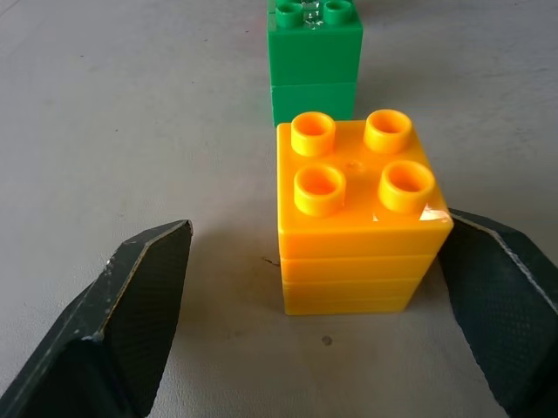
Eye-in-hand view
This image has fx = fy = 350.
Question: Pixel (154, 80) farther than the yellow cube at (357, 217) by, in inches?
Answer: 3.7 inches

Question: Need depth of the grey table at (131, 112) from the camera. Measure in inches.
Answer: 5.6 inches

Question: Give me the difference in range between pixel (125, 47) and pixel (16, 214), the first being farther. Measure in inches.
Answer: 2.7 inches

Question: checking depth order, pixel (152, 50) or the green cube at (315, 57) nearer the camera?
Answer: the green cube at (315, 57)

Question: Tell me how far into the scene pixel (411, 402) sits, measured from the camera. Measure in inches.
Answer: 3.0 inches

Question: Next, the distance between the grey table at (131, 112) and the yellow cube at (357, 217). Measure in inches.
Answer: 4.6 inches

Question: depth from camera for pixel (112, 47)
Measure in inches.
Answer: 7.2 inches

